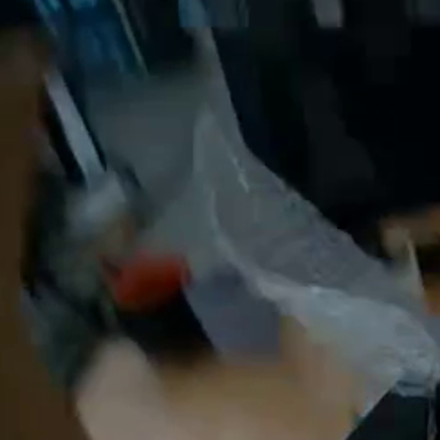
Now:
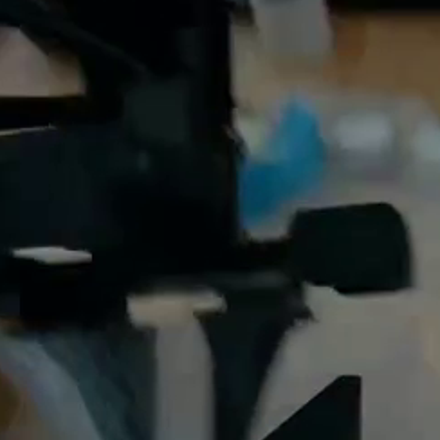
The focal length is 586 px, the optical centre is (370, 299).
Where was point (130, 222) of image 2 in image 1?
moved
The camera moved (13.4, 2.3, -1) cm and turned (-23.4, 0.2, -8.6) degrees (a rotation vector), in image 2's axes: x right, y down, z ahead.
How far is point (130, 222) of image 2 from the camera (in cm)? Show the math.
In image 1: it moved, so can't triangulate
Depth by eye ≈ 19.5 cm
